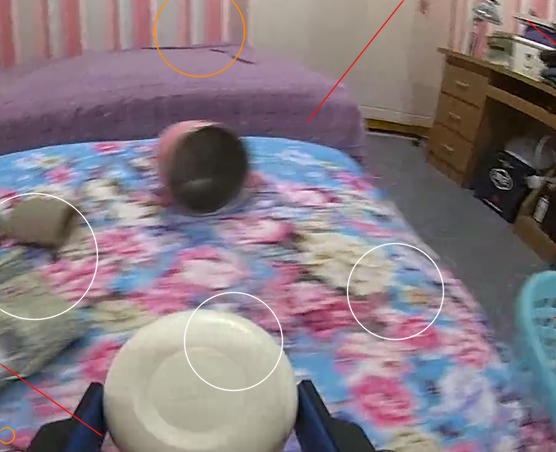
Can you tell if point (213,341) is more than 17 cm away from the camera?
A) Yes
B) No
B
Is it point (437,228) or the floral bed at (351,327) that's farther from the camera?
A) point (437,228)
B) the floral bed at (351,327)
A
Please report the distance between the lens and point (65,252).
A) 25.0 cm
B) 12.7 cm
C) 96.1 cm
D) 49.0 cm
A
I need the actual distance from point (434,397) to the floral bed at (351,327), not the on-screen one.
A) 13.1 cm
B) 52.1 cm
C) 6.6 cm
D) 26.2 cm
C
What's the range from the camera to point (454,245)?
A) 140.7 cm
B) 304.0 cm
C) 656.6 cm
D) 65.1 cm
A
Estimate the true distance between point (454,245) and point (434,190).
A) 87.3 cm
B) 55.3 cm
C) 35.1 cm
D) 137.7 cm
B
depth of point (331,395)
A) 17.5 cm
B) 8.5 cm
A
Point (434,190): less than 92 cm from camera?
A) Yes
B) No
B
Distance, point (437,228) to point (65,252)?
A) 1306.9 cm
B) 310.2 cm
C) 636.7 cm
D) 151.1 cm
D
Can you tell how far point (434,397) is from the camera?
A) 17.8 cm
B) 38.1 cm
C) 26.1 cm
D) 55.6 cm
A
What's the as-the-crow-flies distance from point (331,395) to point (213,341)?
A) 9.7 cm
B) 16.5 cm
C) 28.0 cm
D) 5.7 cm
A
